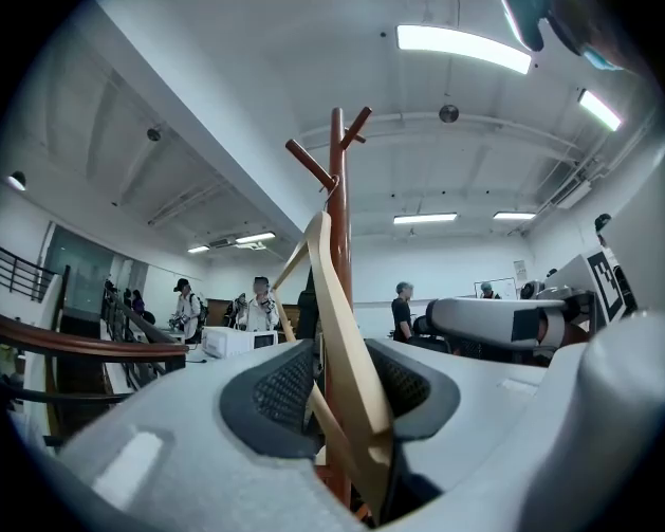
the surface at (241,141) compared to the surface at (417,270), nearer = The surface at (241,141).
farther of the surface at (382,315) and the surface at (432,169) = The surface at (382,315).
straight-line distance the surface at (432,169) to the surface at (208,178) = 3.72m.
